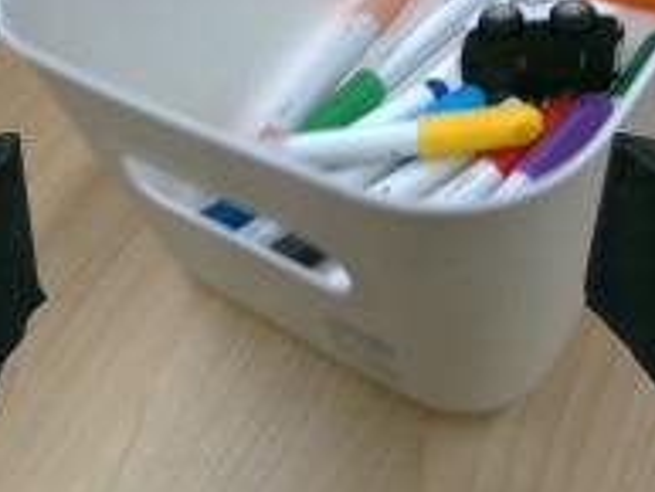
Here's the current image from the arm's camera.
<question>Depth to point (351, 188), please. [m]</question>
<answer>0.150</answer>
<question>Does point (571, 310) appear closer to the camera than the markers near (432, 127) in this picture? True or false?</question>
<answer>true</answer>
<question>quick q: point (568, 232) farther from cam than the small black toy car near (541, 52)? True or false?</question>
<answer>false</answer>
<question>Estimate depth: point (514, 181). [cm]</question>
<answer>28.4</answer>
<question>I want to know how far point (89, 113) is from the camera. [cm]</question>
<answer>20.4</answer>
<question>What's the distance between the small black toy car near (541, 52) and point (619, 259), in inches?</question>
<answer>8.5</answer>
